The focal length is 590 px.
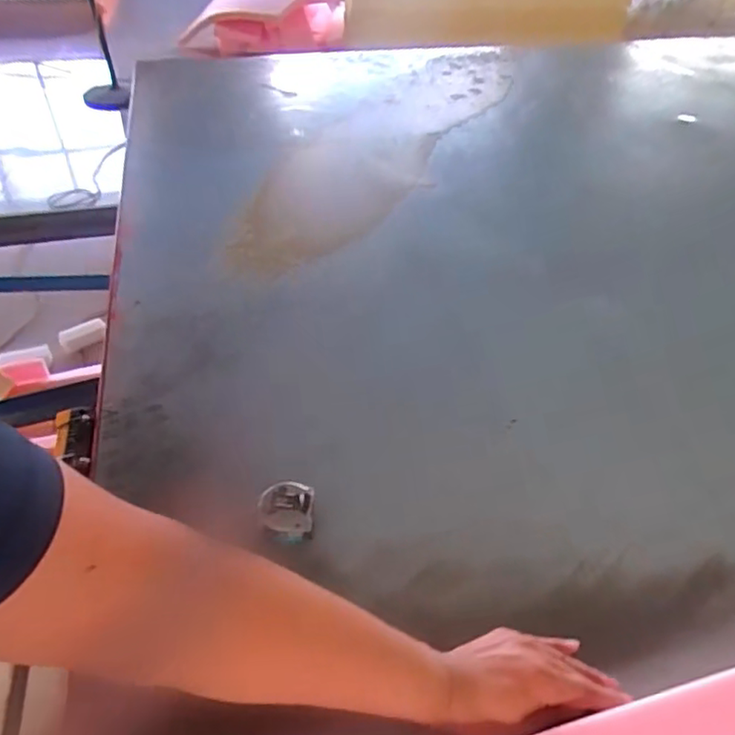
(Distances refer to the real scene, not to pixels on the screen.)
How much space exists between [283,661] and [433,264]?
2.708ft

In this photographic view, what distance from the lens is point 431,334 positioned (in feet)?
3.90

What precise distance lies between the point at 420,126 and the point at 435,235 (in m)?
0.52

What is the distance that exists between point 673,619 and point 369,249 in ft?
2.40

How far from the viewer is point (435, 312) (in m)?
1.16

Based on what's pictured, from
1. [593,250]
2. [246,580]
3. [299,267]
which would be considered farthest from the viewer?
[593,250]

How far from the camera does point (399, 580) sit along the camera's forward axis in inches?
22.46

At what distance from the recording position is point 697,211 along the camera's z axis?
1567 millimetres

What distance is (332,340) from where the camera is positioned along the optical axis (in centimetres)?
117.4

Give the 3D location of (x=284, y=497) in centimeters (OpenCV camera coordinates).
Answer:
(-8.4, 13.2, 60.2)

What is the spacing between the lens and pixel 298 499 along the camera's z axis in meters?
0.60

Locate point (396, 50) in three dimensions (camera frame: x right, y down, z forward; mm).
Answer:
(84, -935, 1702)

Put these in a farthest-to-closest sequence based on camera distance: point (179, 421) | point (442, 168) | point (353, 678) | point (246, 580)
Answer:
1. point (442, 168)
2. point (179, 421)
3. point (353, 678)
4. point (246, 580)

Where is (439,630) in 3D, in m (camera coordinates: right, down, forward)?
(0.067, 0.243, 0.548)

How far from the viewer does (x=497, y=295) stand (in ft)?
3.73

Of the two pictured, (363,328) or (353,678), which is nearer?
(353,678)

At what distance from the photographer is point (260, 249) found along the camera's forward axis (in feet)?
3.40

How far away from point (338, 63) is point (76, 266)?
32.71 inches

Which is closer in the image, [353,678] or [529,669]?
[353,678]

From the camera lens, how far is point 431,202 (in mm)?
1001

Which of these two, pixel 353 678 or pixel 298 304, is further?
pixel 298 304

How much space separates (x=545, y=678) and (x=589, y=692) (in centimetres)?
4.4

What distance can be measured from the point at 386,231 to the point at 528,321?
1.175 ft
